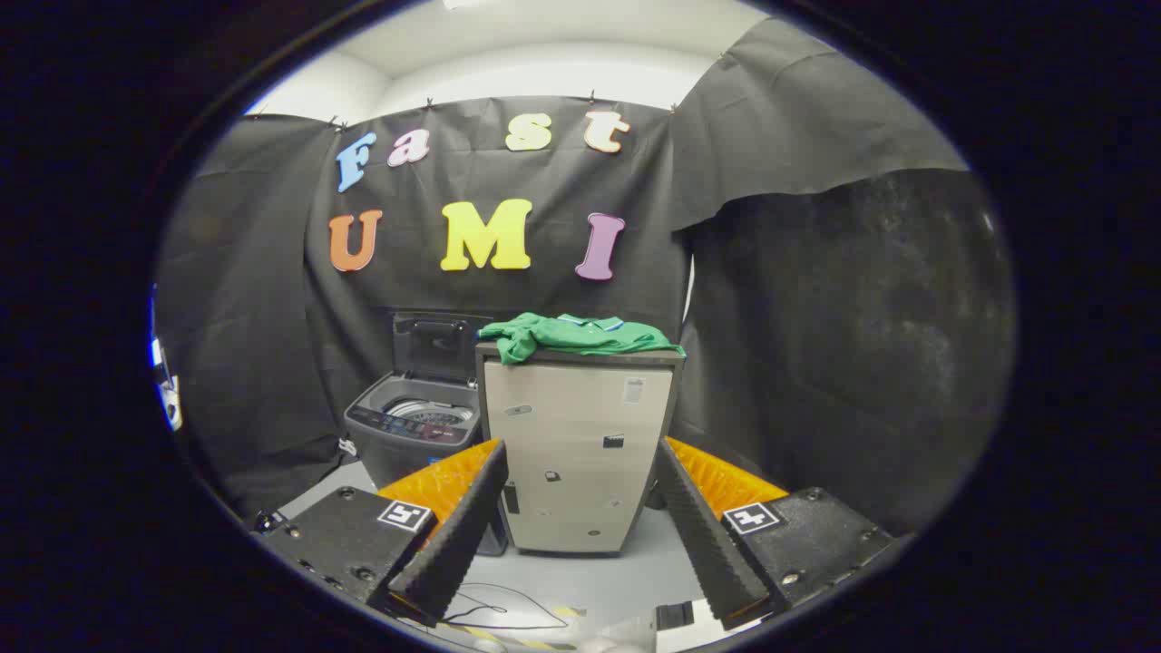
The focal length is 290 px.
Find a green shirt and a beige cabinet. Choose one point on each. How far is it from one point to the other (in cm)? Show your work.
Green shirt: pixel (580, 336), depth: about 54.2 cm
Beige cabinet: pixel (576, 454), depth: about 57.7 cm
Difference across the image: about 29.4 cm
Depth difference = 57.7 - 54.2 = 3.5 cm
Distance = sqrt(difference across the image^2 + depth difference^2) = sqrt(29.4^2 + 3.5^2) = 29.6 cm
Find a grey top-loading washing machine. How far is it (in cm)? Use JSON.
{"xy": [413, 435], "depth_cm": 53.3}
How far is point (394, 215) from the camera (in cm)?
93.8
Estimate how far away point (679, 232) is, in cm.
100.4
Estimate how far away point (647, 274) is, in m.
1.070
